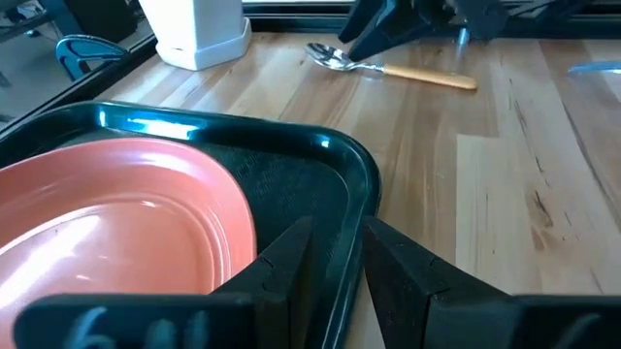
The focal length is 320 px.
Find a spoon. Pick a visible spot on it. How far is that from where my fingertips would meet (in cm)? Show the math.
Where the fingertips would meet: pixel (341, 232), depth ≈ 11.0 cm
Spoon: pixel (328, 56), depth ≈ 36.5 cm
Ahead = object depth − fingertip depth = 36.5 − 11.0 = 25.5 cm
Right of the fingertips ≈ 0.8 cm
Down from the fingertips ≈ -15.9 cm
Total distance = √(ahead² + right² + down²) = √(25.5² + 0.8² + (-15.9)²) = 30.1 cm
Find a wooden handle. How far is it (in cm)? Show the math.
Location: (460, 81)
Edge pixels: (384, 69), (477, 84)
Apparent span = √((477 − 384)² + (84 − 69)²) = 94 px
True span ≈ 9.6 cm
Distance = focal length × true span / apparent span = 320 × 9.6 / 94 = 32.7 cm
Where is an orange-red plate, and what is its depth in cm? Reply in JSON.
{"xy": [126, 218], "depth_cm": 22.7}
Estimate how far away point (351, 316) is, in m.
0.160
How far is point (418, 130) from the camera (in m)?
0.274
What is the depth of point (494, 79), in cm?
31.8
